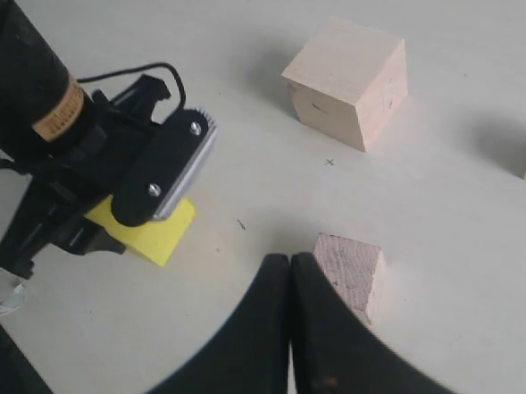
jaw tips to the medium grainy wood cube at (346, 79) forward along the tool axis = 11in
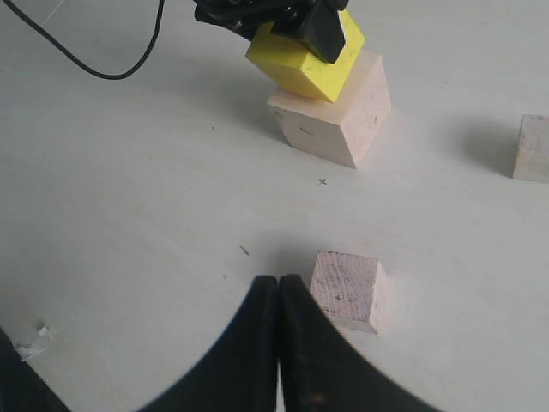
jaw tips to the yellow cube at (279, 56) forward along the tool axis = 9in
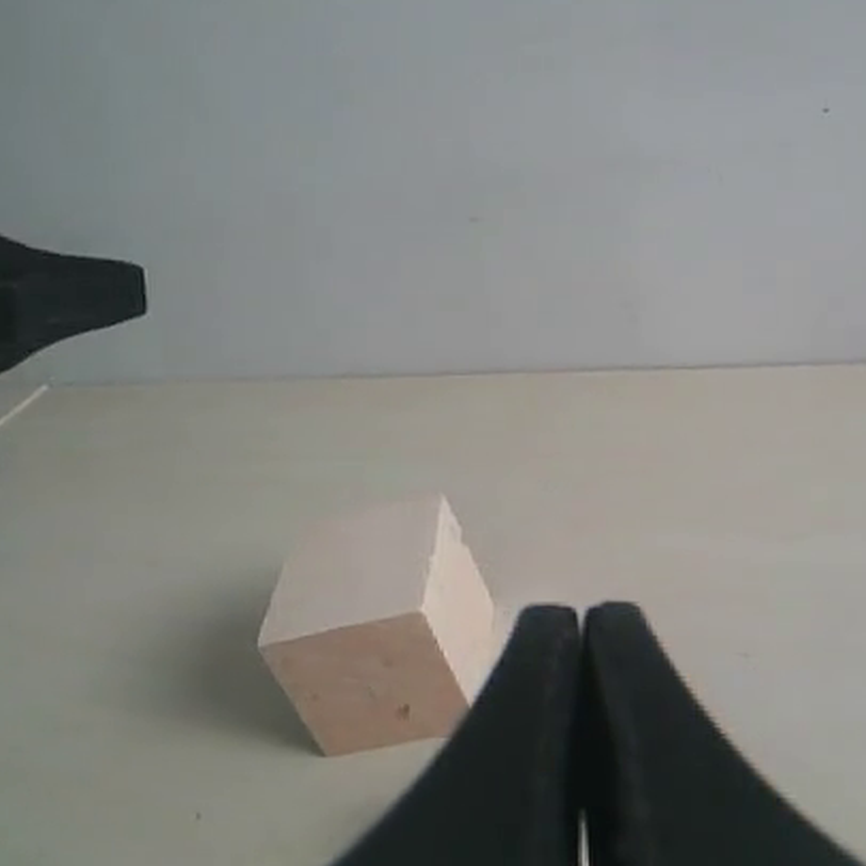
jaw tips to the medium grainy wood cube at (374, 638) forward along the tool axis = 11in
